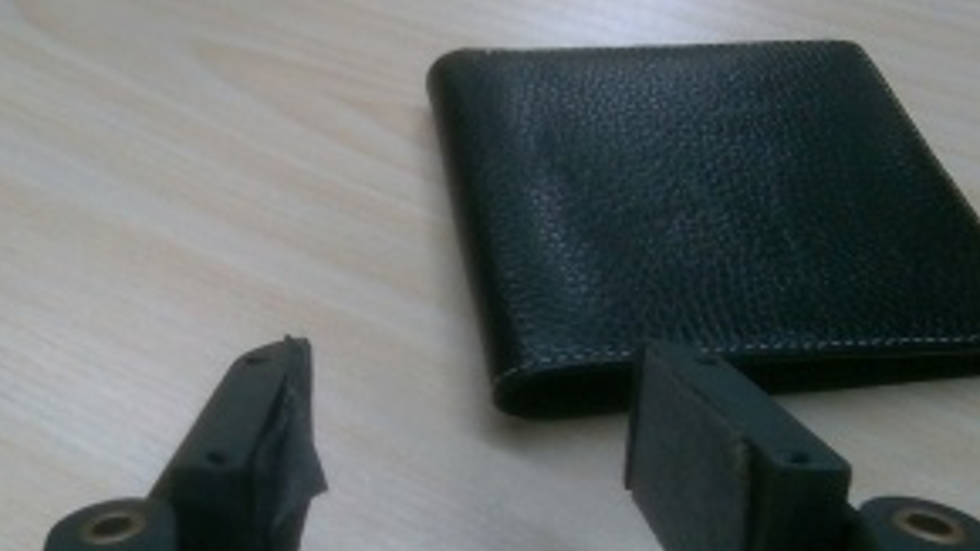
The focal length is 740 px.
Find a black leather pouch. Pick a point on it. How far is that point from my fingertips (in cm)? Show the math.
Where the fingertips would meet: pixel (461, 401), depth: about 11.2 cm
Black leather pouch: pixel (707, 197), depth: about 15.3 cm
Ahead = object depth - fingertip depth = 15.3 - 11.2 = 4.1 cm
Right of the fingertips: about 5.5 cm
Down from the fingertips: about -3.9 cm
Distance = sqrt(ahead^2 + right^2 + down^2) = sqrt(4.1^2 + 5.5^2 + (-3.9)^2) = 7.9 cm
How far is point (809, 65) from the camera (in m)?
0.176
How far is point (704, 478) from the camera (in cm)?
7.9
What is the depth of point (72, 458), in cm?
14.0
